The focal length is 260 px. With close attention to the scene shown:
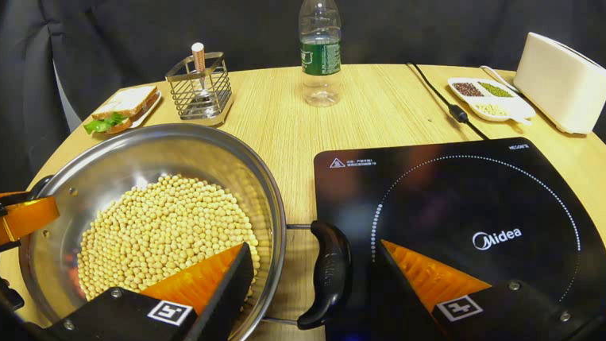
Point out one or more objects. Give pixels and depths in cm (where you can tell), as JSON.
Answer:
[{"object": "black induction cooktop", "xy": [474, 221], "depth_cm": 15.8}, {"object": "white toaster", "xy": [561, 82]}, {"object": "small divided dish", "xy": [488, 98], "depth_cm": 35.0}, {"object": "pot", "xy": [148, 157], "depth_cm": 25.0}, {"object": "water bottle", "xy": [319, 47]}]

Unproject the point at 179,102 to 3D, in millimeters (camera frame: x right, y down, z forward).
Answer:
(-198, -118, 357)

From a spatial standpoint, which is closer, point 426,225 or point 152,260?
point 426,225

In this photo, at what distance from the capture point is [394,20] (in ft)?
1.538

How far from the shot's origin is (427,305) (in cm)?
7.8

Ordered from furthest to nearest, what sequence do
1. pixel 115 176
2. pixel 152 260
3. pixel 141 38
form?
pixel 141 38, pixel 115 176, pixel 152 260

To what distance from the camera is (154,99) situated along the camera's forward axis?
1.364ft

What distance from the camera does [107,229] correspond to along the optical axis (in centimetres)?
20.4

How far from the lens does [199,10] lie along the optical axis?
444mm

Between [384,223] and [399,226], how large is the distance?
0.012 meters

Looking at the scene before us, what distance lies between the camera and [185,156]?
247 mm

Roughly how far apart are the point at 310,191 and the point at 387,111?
0.205m

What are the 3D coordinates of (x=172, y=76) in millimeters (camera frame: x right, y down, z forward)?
(-186, -144, 301)

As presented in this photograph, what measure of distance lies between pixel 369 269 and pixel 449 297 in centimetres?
7.1

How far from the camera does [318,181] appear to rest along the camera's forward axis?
0.208 meters

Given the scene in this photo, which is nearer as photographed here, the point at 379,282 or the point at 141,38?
the point at 379,282

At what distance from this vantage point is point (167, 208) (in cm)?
22.9

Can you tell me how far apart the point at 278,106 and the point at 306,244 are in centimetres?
27.2
